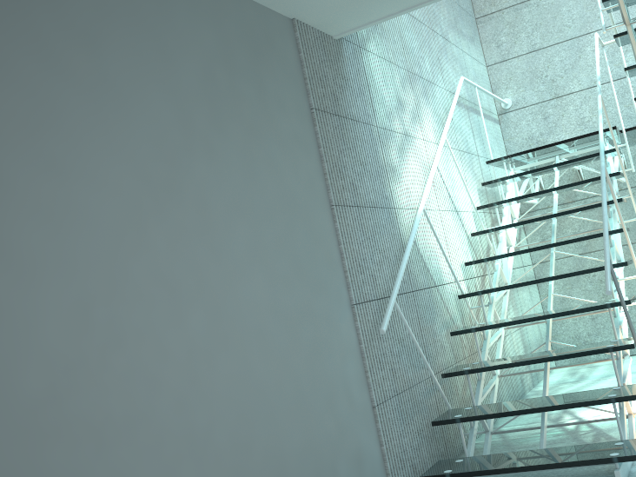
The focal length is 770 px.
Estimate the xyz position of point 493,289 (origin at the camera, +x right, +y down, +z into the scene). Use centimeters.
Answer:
(87, 25, 377)

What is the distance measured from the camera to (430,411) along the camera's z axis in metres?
3.48

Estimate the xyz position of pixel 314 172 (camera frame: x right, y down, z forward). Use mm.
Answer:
(-15, -259, 3022)

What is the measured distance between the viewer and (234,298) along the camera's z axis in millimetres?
2362

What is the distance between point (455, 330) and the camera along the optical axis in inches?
144

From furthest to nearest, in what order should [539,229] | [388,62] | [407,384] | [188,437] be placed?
1. [539,229]
2. [388,62]
3. [407,384]
4. [188,437]

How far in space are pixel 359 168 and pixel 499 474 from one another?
140 cm

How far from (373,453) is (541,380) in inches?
111

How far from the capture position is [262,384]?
2.40 meters

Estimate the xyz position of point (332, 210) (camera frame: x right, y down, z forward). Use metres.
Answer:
(0.06, -0.11, 3.08)

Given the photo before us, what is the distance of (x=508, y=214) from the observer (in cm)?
474

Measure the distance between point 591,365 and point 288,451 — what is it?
3787mm

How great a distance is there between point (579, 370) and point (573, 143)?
66.6 inches

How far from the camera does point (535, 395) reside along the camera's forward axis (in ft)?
15.8

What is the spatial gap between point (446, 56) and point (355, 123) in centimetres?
188

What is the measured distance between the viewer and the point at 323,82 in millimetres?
3263

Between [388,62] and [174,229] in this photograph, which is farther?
[388,62]

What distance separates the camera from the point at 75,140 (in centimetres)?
192

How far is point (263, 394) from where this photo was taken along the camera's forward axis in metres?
2.39

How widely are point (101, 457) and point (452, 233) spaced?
2.90 m

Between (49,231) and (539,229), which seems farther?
(539,229)

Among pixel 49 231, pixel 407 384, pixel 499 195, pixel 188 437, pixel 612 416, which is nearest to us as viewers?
pixel 49 231

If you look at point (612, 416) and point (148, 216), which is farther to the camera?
point (612, 416)
